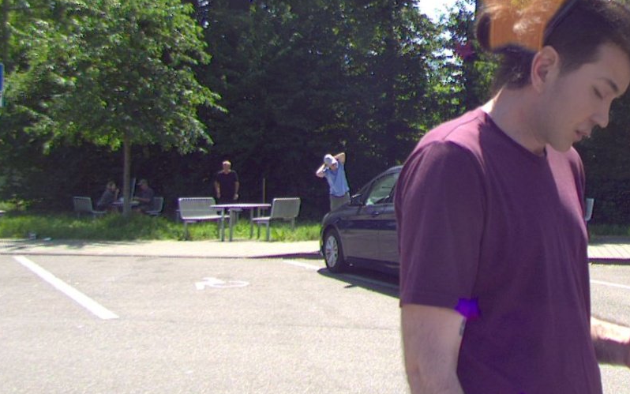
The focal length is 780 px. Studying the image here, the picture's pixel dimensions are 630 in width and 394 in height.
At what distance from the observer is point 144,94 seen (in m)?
19.1

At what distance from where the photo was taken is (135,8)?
18550 mm

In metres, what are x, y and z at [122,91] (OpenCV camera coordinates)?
(-4.22, -2.35, 18.96)

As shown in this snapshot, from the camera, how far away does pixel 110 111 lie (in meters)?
19.1

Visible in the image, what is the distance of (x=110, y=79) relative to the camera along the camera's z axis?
19.2 metres

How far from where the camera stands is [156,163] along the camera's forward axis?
3114 cm

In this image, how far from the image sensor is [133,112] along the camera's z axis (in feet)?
62.1

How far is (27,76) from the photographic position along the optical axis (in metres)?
31.9

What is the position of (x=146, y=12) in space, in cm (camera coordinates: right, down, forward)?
(-368, -406, 1868)

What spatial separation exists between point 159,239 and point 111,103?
11.5ft

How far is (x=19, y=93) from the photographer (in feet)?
108

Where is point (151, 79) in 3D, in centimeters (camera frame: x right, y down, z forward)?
(-360, -262, 1889)

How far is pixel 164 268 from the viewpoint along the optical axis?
12.5 m
